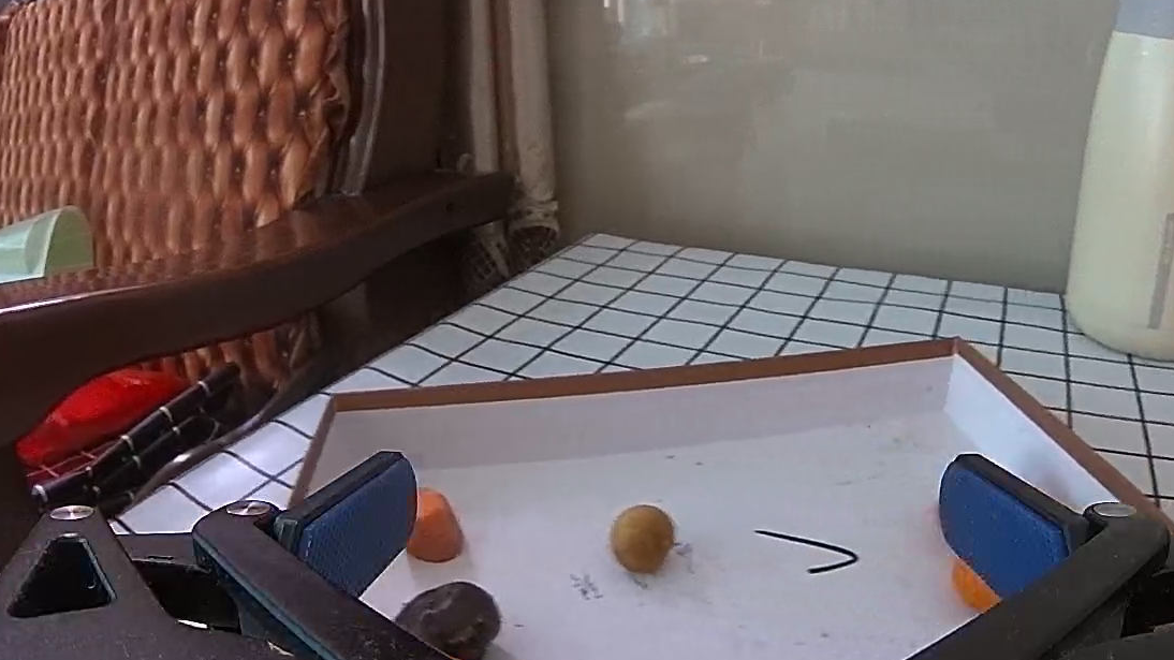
The small yellow-brown fruit at (644, 539) is roughly 0.026m across.
In camera coordinates, the white tray has a depth of 0.393m.
From where the picture was taken, the dark wrinkled fruit at (450, 613) is about 0.248m away.
